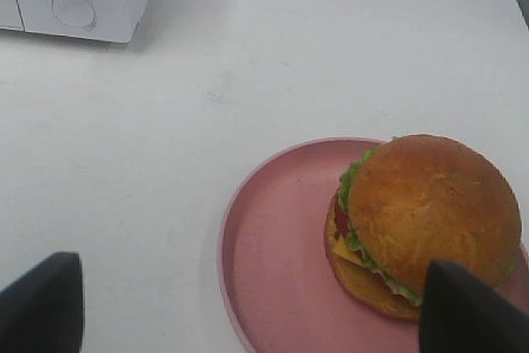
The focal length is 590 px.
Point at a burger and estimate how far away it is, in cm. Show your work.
Pixel: (425, 219)
Opposite edges: (330, 261), (509, 186)
Size in pixels = √((509 − 330)² + (261 − 186)²) = 194 px
Real size ≈ 11.3 cm
Depth = focal length × real size ÷ size in pixels = 590 × 11.3 ÷ 194 = 34.4 cm
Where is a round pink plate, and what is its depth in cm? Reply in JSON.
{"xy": [277, 290], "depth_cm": 37.4}
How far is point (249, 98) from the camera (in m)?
0.503
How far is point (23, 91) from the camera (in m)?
0.489
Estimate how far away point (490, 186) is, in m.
0.332
